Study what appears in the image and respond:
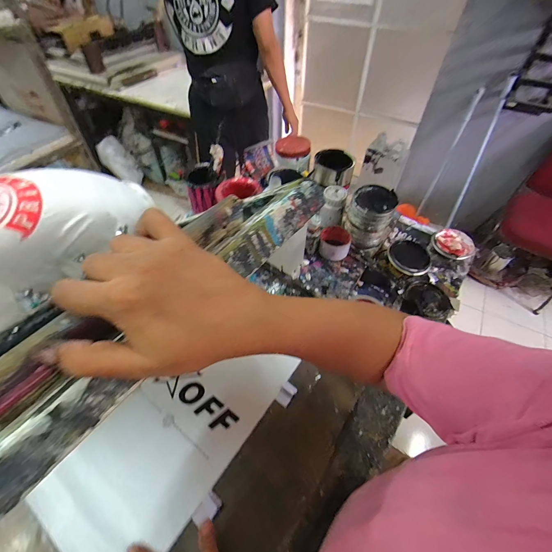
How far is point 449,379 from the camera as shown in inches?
10.69

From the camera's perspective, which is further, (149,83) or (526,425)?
(149,83)

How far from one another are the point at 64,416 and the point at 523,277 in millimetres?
2338

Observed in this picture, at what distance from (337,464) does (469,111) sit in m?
1.763

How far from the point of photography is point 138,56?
196.1cm

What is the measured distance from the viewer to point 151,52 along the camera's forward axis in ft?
6.511

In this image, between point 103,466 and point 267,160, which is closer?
point 103,466

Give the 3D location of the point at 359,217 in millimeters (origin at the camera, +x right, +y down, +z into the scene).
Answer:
(201, -139, 679)

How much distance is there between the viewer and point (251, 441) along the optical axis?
1.620 feet

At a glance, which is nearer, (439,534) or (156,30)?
(439,534)

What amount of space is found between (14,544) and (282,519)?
0.389m

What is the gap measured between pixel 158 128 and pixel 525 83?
72.94 inches

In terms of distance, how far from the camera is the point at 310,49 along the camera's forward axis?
180.3 cm

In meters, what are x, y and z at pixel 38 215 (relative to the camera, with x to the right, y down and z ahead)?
(-0.579, -0.146, 0.689)

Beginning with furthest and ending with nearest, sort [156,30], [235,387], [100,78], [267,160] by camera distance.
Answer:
[156,30] > [100,78] > [267,160] > [235,387]

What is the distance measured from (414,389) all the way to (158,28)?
2.604 metres

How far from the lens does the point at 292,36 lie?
5.794ft

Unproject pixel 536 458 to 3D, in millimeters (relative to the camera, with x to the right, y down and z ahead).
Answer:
(180, 126, 195)

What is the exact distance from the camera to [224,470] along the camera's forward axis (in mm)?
468

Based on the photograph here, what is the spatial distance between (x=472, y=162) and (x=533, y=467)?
1.720 metres

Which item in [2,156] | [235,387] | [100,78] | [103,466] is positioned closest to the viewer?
[103,466]

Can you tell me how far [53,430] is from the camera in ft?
0.576

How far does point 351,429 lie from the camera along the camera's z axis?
0.508 metres
